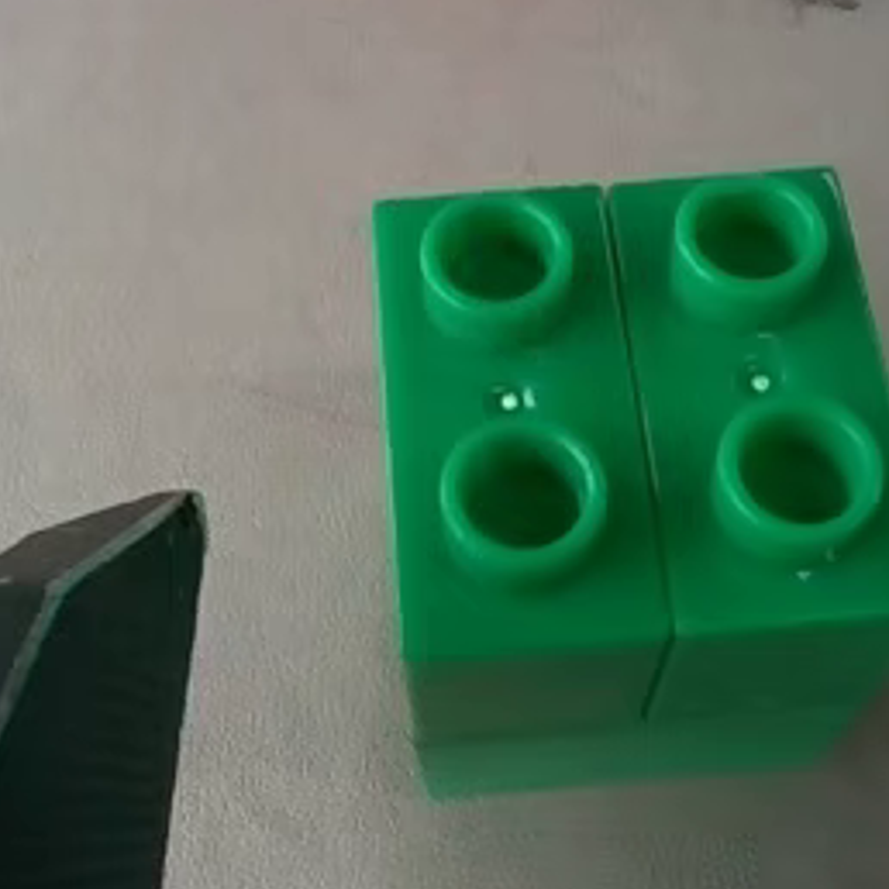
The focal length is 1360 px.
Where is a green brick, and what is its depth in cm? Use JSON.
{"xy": [801, 553], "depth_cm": 7.9}
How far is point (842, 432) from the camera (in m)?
0.082
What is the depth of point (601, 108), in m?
0.133
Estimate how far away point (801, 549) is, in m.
0.079
